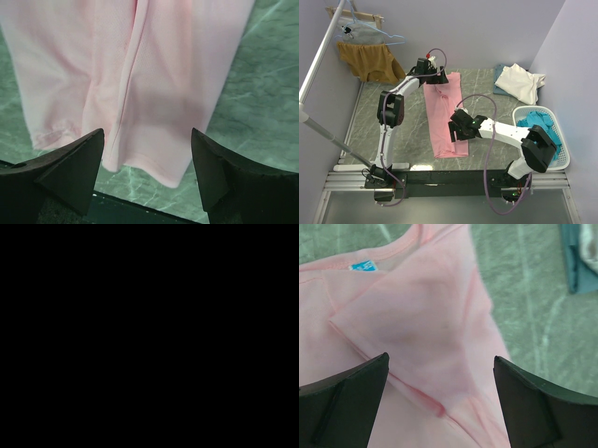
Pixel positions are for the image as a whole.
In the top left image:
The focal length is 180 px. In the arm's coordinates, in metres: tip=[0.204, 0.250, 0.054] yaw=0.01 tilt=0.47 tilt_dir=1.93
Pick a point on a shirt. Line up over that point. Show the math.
Shirt: pixel (154, 93)
Where the gripper would land: (154, 115)
Offset right in the image ≈ 0.000 m
Offset up in the image ≈ 0.022 m
Image right, in the arm's axes = (cos(yaw), sin(yaw)) = (cos(0.01), sin(0.01)) = (1.000, 0.010)
Image up, in the arm's axes = (-sin(yaw), cos(yaw)) = (-0.010, 1.000)
Move = offset right · image right + offset up · image up = 0.000 · (1.000, 0.010) + 0.022 · (-0.010, 1.000) = (0.000, 0.022) m
New position = tip + move = (0.204, 0.250) + (0.000, 0.022) = (0.204, 0.272) m
Length of the move = √(0.000² + 0.022²) = 0.022 m
Lined up before the move (within 0.02 m)? 0.022 ≥ 0.02, so no
